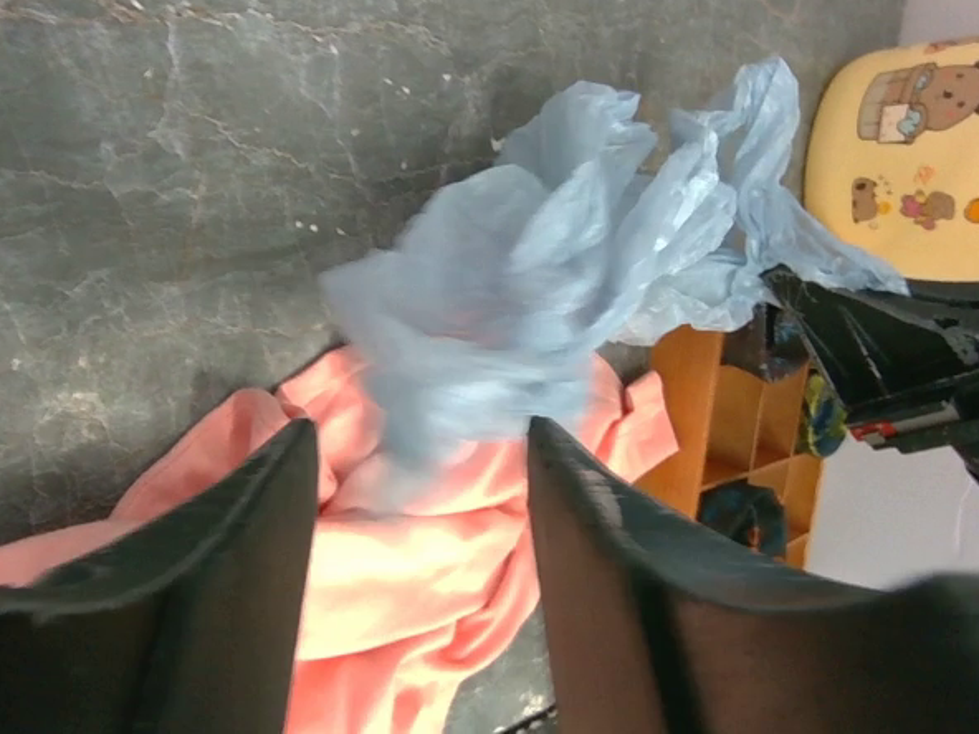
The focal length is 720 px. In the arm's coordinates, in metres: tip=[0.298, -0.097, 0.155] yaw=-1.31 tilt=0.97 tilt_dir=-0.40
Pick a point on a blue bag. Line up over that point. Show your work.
Blue bag: at (543, 271)
Where the gripper would land: (147, 340)
Gap right in the image ≈ 0.121 m
Gap up in the image ≈ 0.022 m
Image right, in the arm's axes = (cos(yaw), sin(yaw)) = (cos(-1.31), sin(-1.31)) = (0.258, -0.966)
Image up, in the arm's axes = (-sin(yaw), cos(yaw)) = (0.966, 0.258)
Move = gap right * image right + gap up * image up = 0.121 * (0.258, -0.966) + 0.022 * (0.966, 0.258) = (0.052, -0.111) m
New position = tip + move = (0.298, -0.097) + (0.052, -0.111) = (0.350, -0.208) m
Length of the move = sqrt(0.052^2 + (-0.111)^2) = 0.123 m
Lined up to begin with (within 0.02 m)? 0.123 >= 0.02, so no
